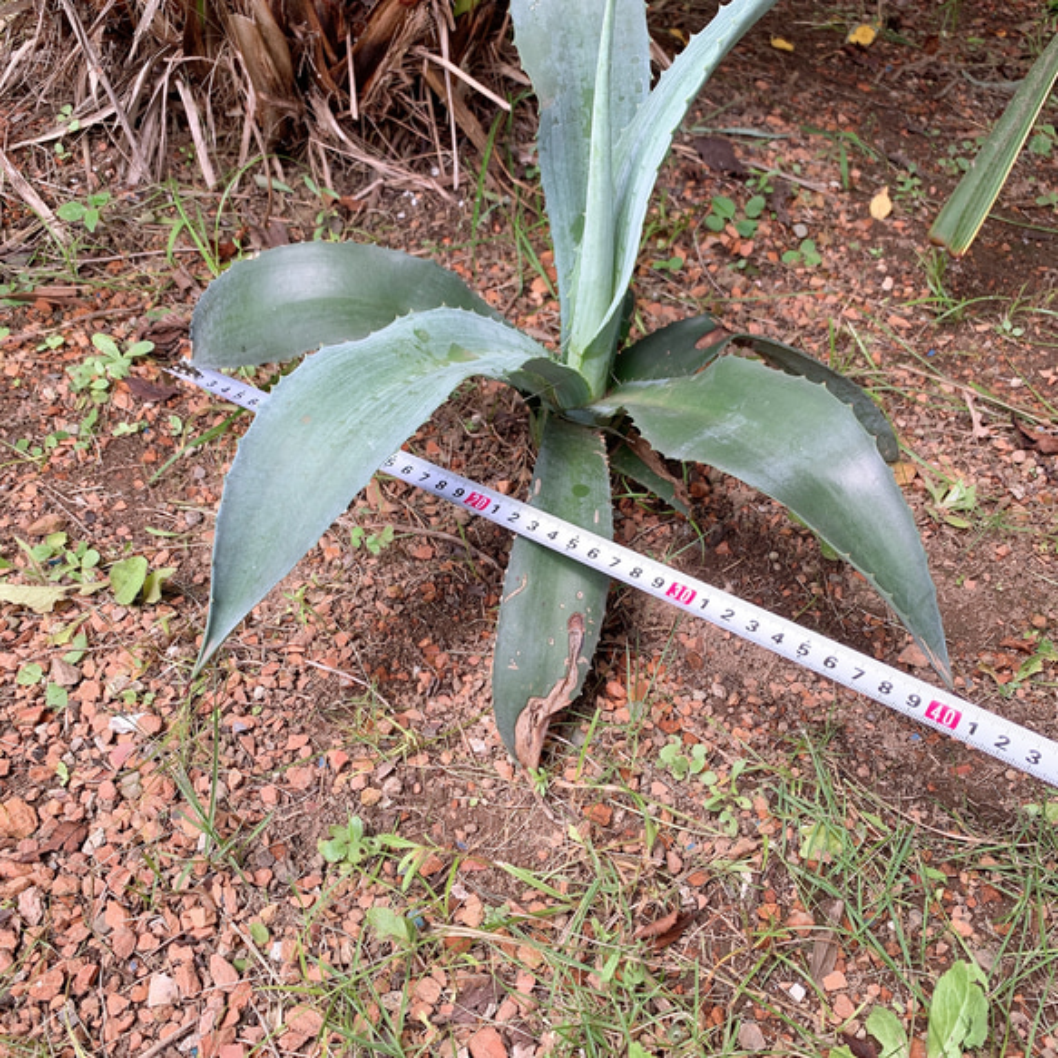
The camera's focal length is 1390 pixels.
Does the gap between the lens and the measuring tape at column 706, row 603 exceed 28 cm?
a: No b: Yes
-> b
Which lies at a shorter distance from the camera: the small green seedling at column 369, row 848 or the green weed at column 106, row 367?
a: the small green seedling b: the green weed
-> a
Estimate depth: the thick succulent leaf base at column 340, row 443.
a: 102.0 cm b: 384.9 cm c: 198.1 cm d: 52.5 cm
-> d
